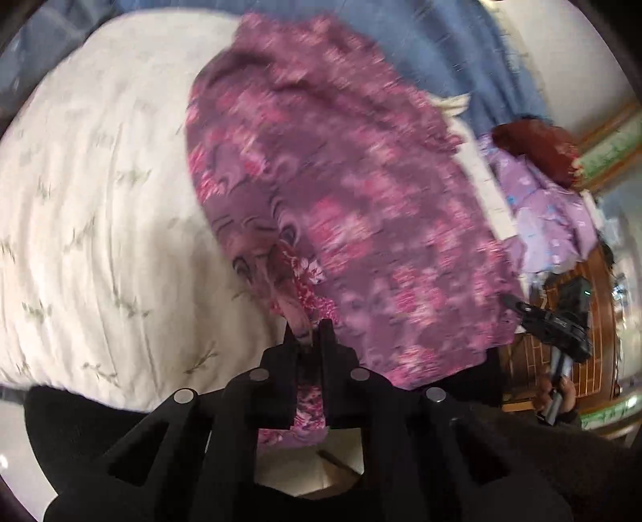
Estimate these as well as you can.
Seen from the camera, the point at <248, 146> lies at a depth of 0.16 meters.
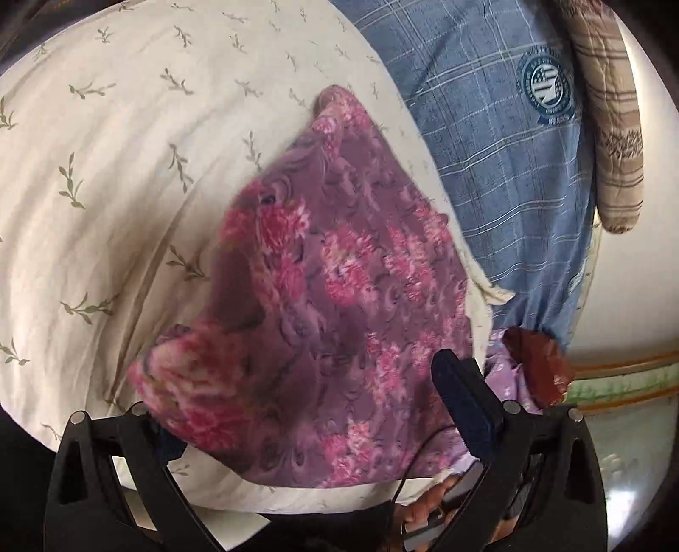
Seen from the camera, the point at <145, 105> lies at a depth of 0.10 meters.
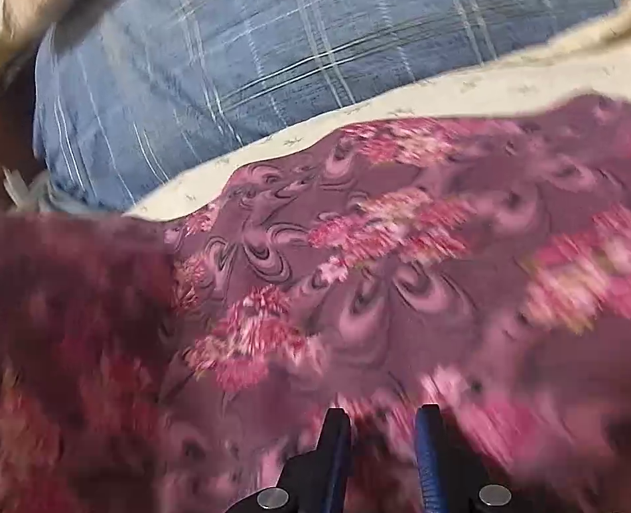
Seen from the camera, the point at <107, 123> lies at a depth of 0.68 meters.
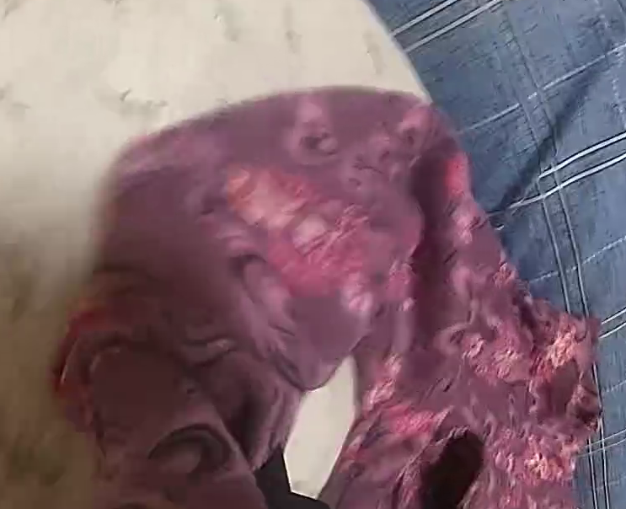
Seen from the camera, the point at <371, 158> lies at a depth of 0.20 meters.
